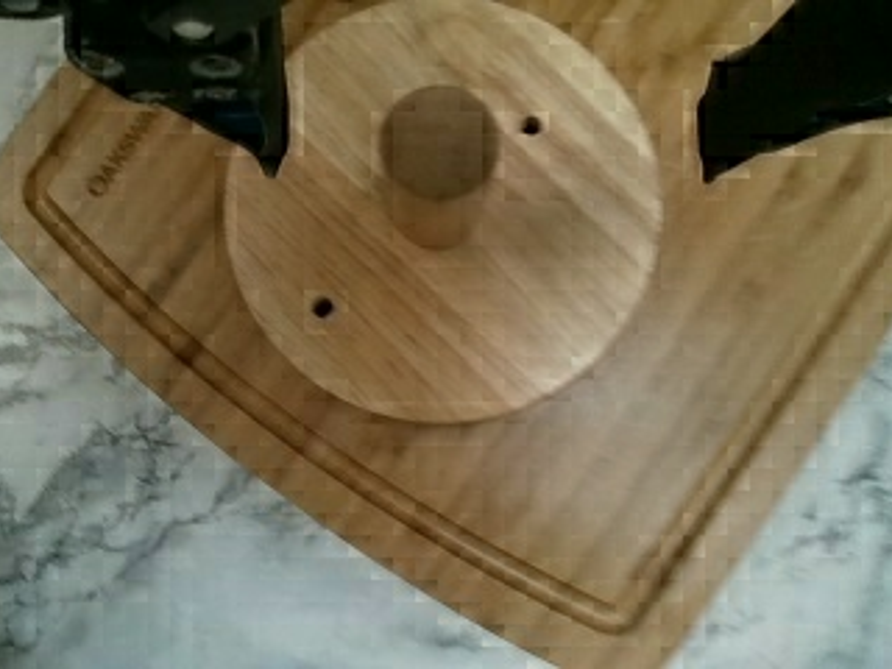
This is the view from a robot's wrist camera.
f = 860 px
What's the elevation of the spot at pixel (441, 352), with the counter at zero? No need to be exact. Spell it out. four centimetres
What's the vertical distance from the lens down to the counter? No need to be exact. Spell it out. thirty-two centimetres
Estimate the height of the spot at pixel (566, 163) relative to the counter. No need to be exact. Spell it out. four centimetres
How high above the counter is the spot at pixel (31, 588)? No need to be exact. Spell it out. zero centimetres
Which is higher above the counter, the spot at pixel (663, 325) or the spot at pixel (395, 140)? the spot at pixel (395, 140)
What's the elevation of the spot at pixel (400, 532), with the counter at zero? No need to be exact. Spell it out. two centimetres
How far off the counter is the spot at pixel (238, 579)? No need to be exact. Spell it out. zero centimetres
